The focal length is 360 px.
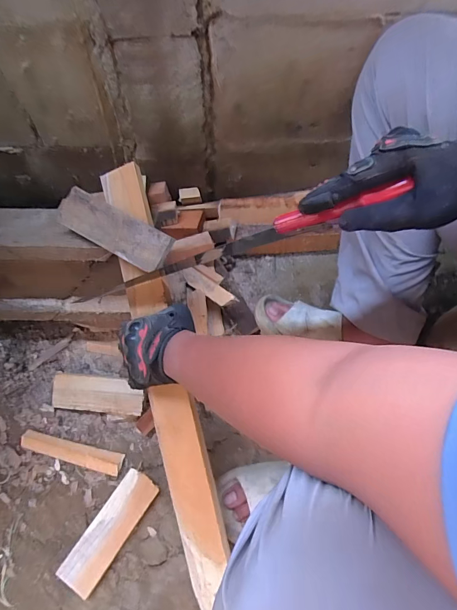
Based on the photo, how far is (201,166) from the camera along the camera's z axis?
2.388 ft

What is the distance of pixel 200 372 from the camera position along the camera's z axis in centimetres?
32.3

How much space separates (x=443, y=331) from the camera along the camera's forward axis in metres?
0.600

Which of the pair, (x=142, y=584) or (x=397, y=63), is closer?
(x=397, y=63)

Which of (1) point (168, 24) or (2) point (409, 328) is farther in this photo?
(2) point (409, 328)

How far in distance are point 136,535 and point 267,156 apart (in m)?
0.704

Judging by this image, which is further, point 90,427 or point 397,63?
point 90,427

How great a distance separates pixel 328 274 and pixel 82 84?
0.578m

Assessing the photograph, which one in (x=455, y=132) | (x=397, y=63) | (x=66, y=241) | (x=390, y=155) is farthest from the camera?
(x=66, y=241)

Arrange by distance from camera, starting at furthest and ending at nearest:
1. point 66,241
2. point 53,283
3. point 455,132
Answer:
1. point 53,283
2. point 66,241
3. point 455,132

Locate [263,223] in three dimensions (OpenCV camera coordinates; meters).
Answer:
(0.072, -0.169, 0.746)

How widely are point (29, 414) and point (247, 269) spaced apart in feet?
1.668

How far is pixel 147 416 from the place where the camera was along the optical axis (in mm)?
613

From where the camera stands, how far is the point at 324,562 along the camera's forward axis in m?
0.160

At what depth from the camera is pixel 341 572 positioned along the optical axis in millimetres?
155

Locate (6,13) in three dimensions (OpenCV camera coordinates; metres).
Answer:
(-0.310, -0.407, 0.503)

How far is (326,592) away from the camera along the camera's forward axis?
0.491 feet

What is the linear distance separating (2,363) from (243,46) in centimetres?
69.4

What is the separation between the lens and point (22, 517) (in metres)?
0.583

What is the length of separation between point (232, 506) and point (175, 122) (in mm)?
650

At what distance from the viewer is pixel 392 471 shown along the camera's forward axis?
15.1cm

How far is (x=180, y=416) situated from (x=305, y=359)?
31.8 cm

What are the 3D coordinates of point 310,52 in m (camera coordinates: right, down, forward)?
(0.124, -0.381, 0.541)
